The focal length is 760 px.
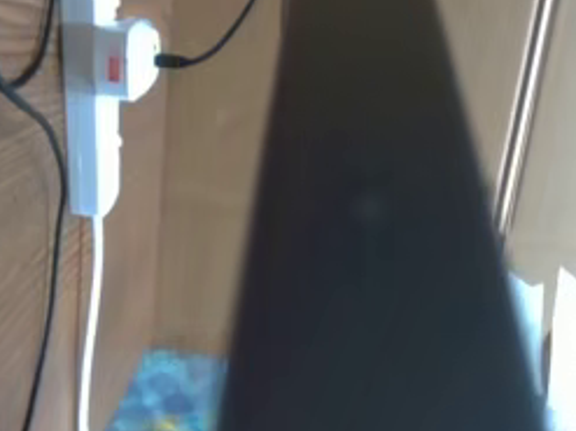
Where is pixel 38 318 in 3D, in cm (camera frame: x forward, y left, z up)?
(53.3, 17.6, -7.3)

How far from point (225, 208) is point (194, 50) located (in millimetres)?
199

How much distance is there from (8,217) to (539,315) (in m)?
0.744

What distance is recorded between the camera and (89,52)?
1.717ft

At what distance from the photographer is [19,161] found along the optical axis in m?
0.470

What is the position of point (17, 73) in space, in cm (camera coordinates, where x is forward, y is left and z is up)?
(45.2, 15.9, 8.3)

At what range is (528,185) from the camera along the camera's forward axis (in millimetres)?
956

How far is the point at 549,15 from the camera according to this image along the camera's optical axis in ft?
2.989

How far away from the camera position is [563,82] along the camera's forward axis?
92.7 centimetres

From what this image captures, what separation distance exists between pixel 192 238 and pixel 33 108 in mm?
531

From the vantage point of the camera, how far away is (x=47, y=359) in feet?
1.852

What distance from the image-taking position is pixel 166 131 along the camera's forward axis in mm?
956

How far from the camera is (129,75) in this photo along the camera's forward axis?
525 mm

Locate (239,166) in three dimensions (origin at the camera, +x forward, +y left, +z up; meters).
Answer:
(0.967, 0.062, 0.060)

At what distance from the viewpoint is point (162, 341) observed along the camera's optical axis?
1026mm
